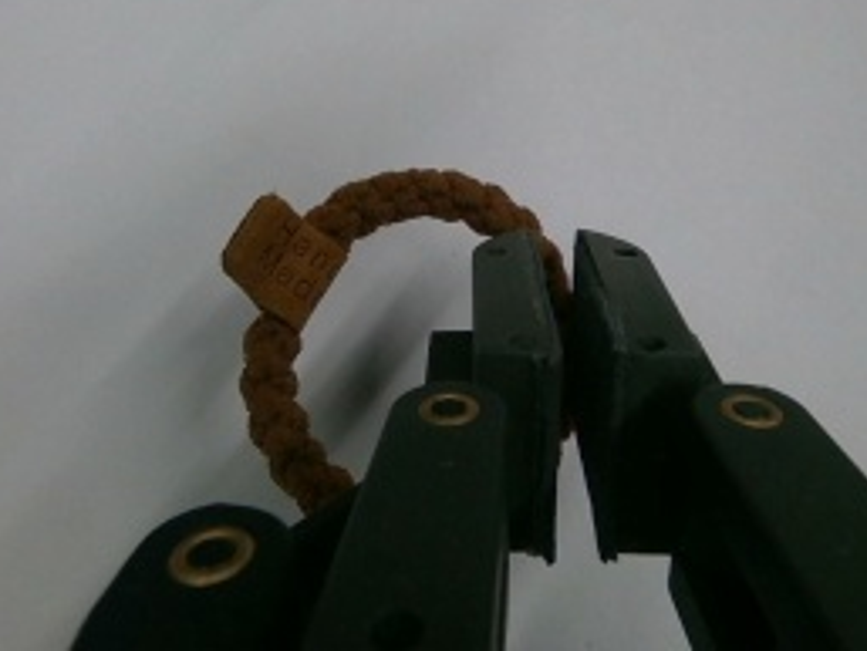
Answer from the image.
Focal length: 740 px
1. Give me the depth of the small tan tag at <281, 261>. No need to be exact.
The small tan tag at <281, 261> sits about 10 cm away.
